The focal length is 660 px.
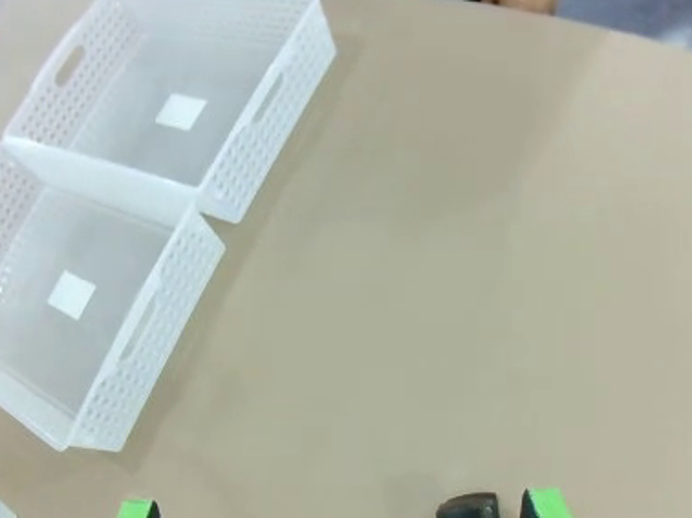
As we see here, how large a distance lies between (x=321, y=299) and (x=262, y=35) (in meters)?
0.288

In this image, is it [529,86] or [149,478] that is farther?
[529,86]

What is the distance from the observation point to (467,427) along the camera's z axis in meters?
0.425

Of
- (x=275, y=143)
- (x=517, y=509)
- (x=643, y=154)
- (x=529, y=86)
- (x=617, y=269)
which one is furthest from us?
(x=275, y=143)

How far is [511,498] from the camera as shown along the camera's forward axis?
15.59 inches

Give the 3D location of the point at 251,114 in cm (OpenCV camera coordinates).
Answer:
(-7.3, -11.4, 51.0)

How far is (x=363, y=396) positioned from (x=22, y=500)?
324 mm

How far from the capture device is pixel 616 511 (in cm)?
37.1

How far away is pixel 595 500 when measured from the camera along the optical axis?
0.378m

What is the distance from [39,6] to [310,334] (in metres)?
0.703

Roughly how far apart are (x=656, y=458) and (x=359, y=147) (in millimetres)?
333

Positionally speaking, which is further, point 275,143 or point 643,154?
point 275,143

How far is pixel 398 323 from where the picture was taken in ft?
1.551

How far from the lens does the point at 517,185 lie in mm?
488

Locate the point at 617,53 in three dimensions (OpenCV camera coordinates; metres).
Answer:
(0.226, -0.174, 0.509)

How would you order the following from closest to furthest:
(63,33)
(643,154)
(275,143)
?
1. (643,154)
2. (275,143)
3. (63,33)

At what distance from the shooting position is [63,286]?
596 mm

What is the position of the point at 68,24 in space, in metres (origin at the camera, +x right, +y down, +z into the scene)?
(-0.364, -0.318, 0.800)

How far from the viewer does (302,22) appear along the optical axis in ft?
1.742

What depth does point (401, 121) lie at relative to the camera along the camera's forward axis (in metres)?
0.547

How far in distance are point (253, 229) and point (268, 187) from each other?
0.040m

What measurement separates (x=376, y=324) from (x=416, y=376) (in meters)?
0.050

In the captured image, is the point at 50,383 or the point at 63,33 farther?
the point at 63,33
